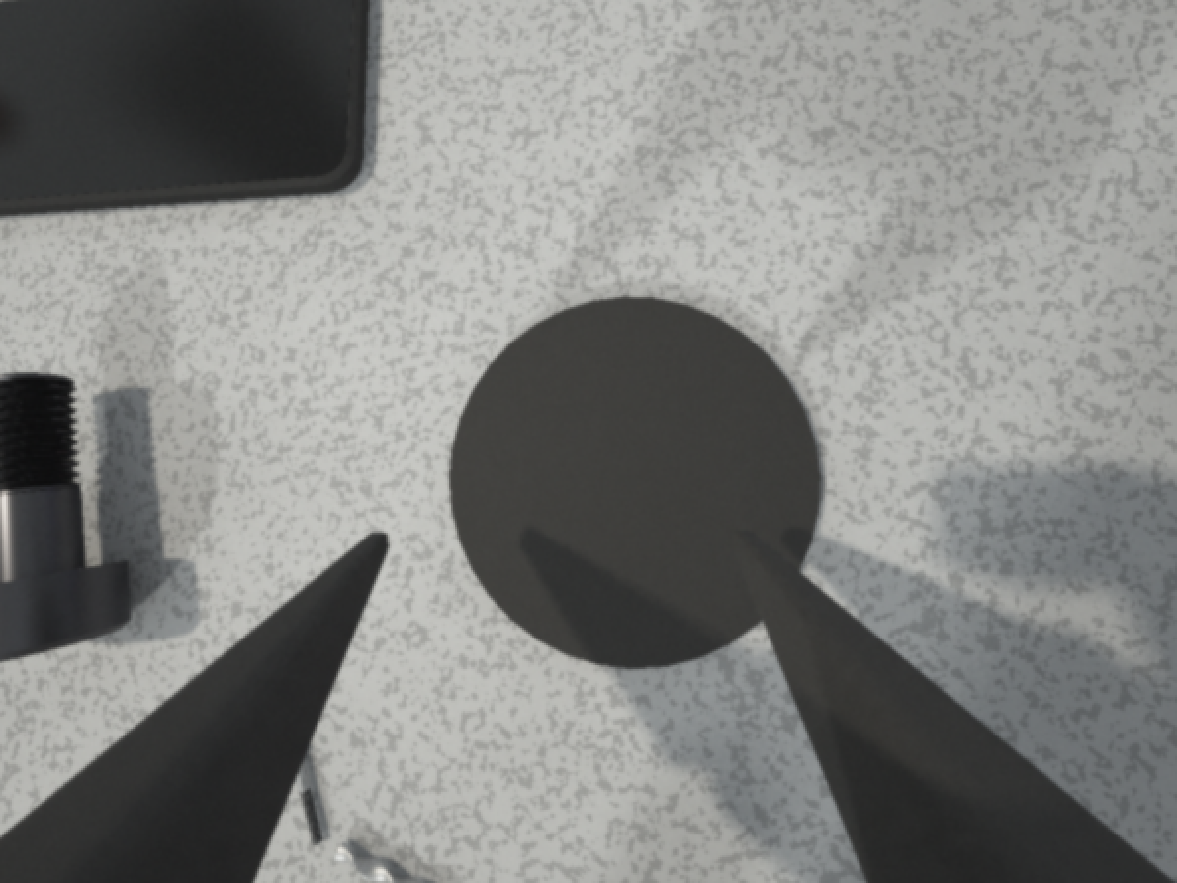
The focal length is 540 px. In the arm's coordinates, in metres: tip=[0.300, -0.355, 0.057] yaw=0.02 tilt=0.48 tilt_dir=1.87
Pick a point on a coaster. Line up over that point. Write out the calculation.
Coaster: at (632, 480)
Spot straight below the gripper: (580, 523)
Error right in the picture ≈ 0.014 m
Error up in the picture ≈ 0.012 m
Picture right, in the arm's axes = (cos(yaw), sin(yaw)) = (cos(0.02), sin(0.02)) = (1.000, 0.020)
Picture up, in the arm's axes = (-sin(yaw), cos(yaw)) = (-0.020, 1.000)
Move = error right × picture right + error up × picture up = 0.014 × (1.000, 0.020) + 0.012 × (-0.020, 1.000) = (0.014, 0.012) m
Goal = tip + move = (0.300, -0.355) + (0.014, 0.012) = (0.314, -0.343) m
Distance to move = √(0.014² + 0.012²) = 0.018 m
Lined up to begin with (within 0.02 m)? 0.018 < 0.02, so yes
